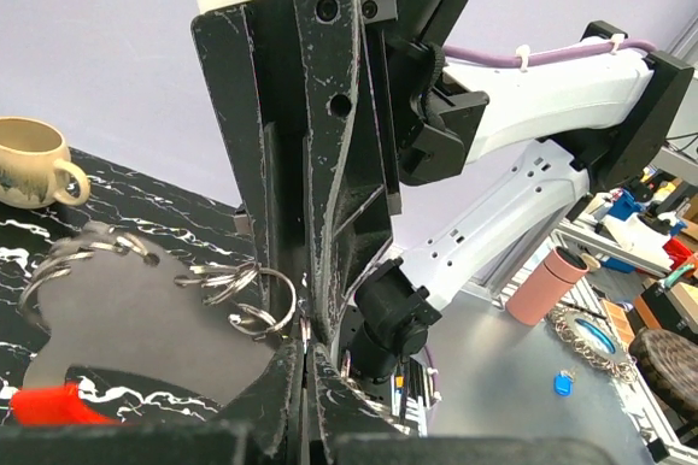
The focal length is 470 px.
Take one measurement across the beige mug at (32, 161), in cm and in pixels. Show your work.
Real span ≈ 11.3 cm
Endpoints: (32, 119), (32, 207)
Span in the image = 207 - 119 = 88 px
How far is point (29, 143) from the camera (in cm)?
58.9
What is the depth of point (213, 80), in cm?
16.9
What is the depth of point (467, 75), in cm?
32.5
